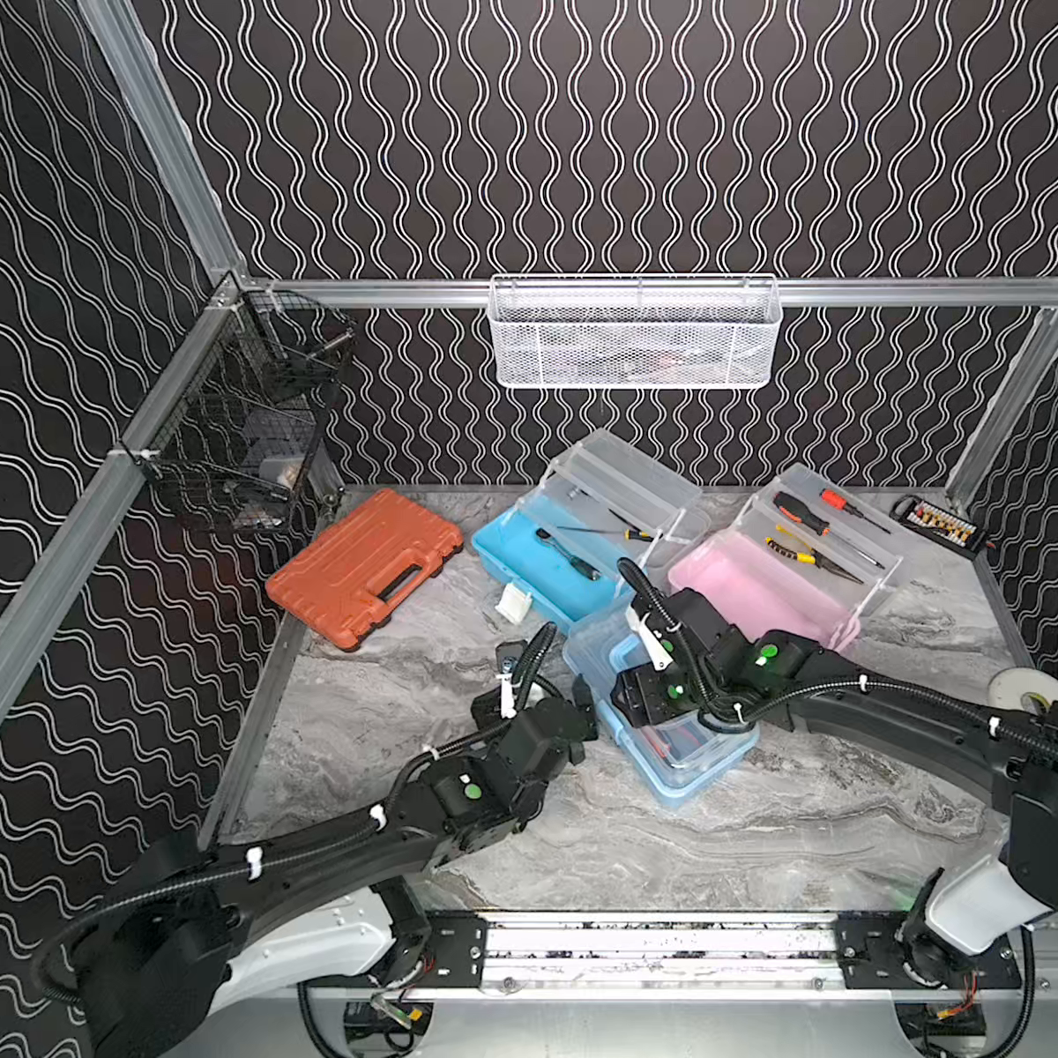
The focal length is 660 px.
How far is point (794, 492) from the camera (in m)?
1.05
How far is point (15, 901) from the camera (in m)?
0.60
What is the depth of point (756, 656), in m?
0.61
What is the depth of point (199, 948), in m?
0.41
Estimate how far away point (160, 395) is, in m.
0.78
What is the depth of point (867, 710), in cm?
52.5
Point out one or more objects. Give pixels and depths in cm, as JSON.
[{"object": "red small screwdriver", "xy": [837, 500], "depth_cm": 104.7}, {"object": "black bit set case", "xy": [949, 526], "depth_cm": 114.8}, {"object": "red tool case", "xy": [341, 585], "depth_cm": 102.7}, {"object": "black orange screwdriver", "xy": [797, 510], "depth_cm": 102.3}]
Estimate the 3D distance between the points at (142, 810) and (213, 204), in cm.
76.2
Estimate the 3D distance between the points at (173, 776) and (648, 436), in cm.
86.4
